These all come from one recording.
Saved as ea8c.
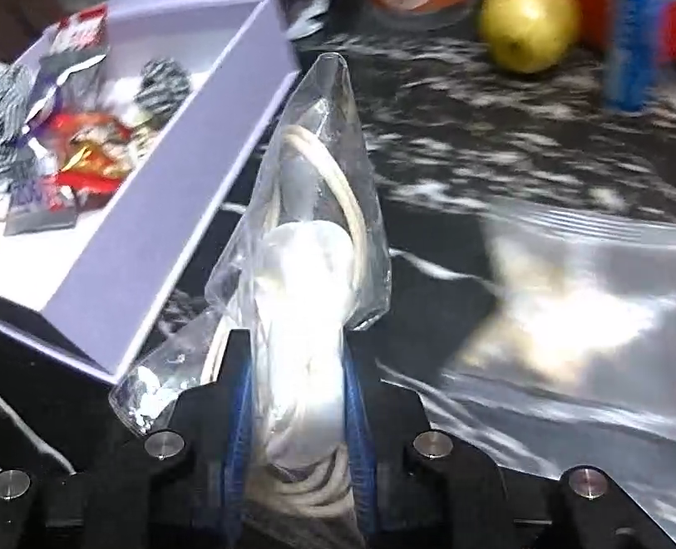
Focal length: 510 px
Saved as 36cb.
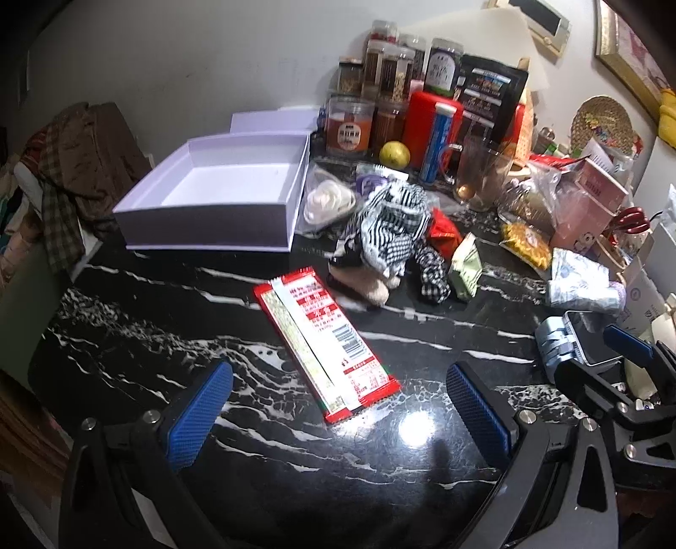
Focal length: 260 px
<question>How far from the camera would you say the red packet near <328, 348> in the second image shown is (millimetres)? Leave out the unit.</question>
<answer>189</answer>
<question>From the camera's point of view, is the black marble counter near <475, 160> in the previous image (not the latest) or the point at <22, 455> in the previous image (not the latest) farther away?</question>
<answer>black marble counter near <475, 160> in the previous image (not the latest)</answer>
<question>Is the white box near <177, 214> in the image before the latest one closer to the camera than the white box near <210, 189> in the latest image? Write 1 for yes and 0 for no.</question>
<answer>1</answer>
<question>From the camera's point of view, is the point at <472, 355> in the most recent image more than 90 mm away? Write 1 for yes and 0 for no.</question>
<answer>1</answer>
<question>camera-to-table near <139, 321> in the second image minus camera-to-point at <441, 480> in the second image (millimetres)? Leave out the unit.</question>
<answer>58</answer>
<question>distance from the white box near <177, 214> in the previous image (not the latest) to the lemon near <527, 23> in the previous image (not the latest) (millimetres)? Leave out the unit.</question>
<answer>205</answer>
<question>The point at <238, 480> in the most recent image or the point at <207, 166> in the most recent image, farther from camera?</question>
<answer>point at <207, 166> in the most recent image</answer>
